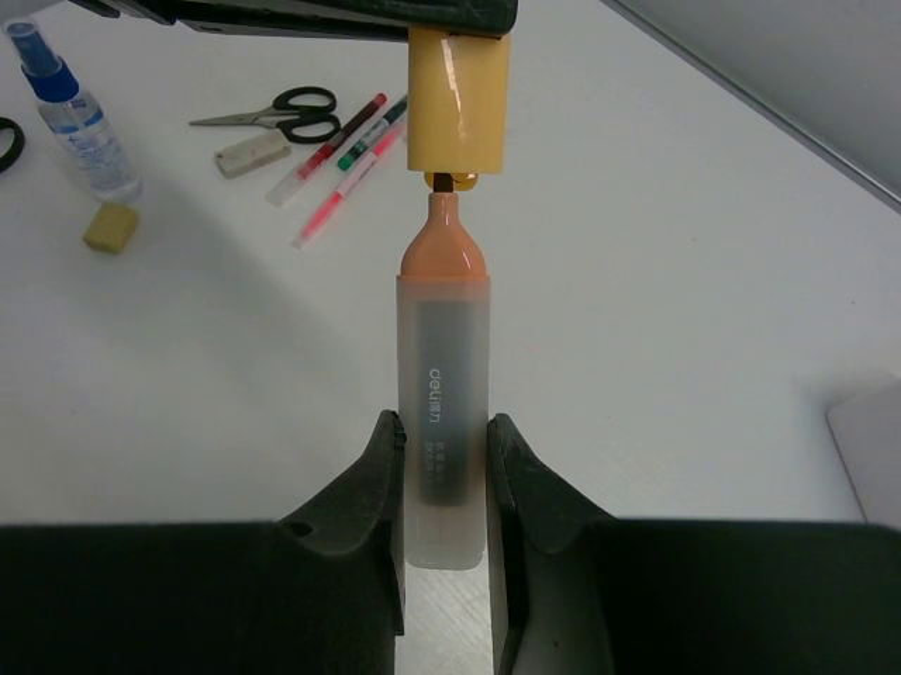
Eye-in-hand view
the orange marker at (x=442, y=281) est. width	2.1 cm
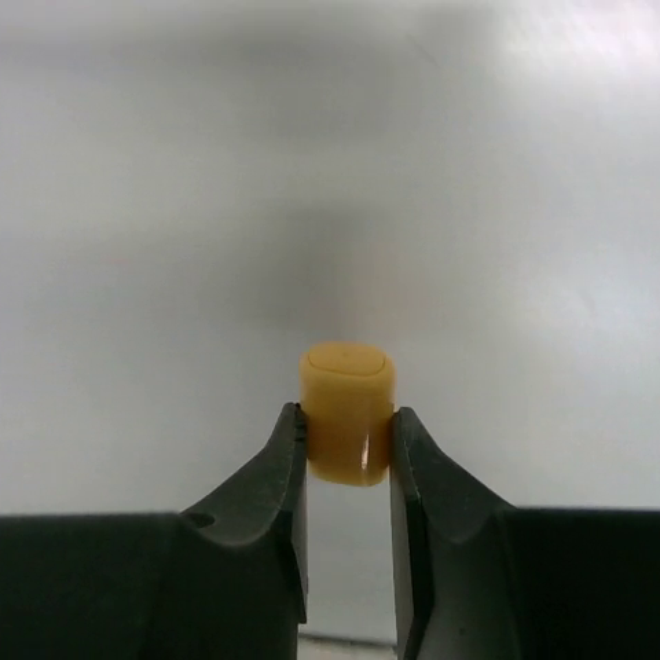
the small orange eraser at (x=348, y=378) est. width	2.2 cm
